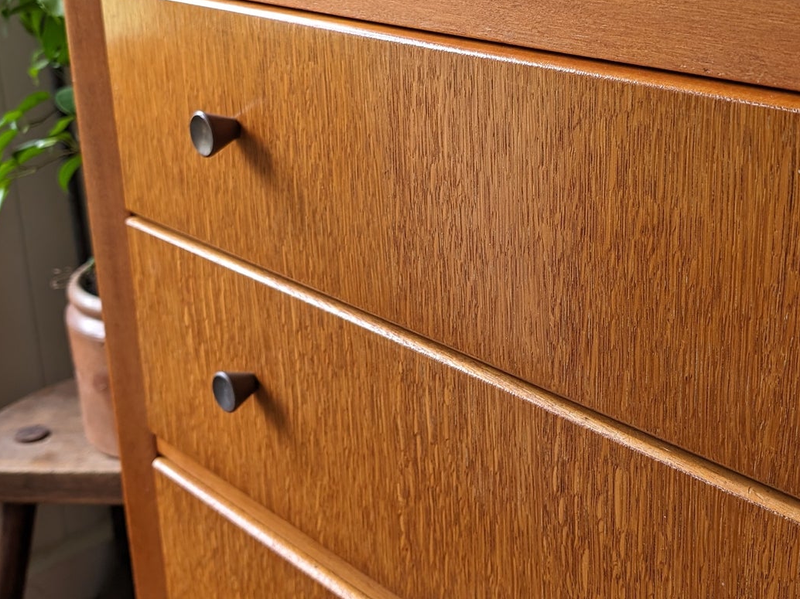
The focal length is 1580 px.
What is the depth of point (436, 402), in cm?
97.8
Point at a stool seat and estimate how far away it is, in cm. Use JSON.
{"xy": [28, 456], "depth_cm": 147.3}
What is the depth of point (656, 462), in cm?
90.2
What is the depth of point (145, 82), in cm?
108.2
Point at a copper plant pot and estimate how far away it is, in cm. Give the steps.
Pixel: (91, 362)
Endpoints: (78, 270), (104, 451)
Apparent span = sqrt((104 - 78)^2 + (451 - 270)^2) = 183 px
Real span: about 16.9 cm
Depth = focal length * real span / apparent span = 1580 * 16.9 / 183 = 145.9 cm
